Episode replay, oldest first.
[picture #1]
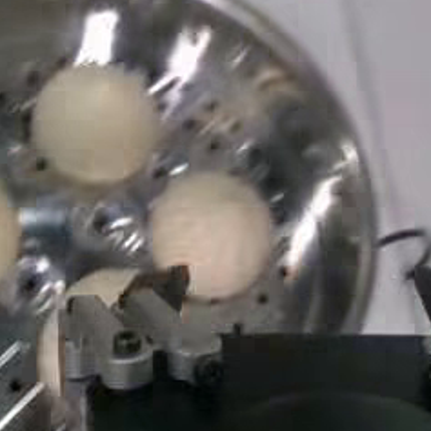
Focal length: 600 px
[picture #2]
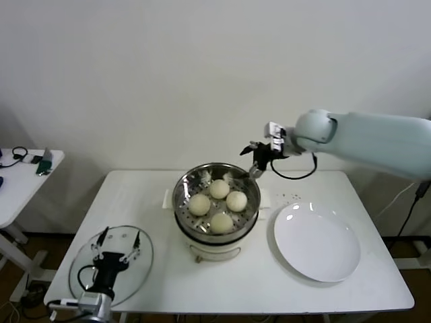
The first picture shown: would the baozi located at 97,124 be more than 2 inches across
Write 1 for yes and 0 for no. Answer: 1
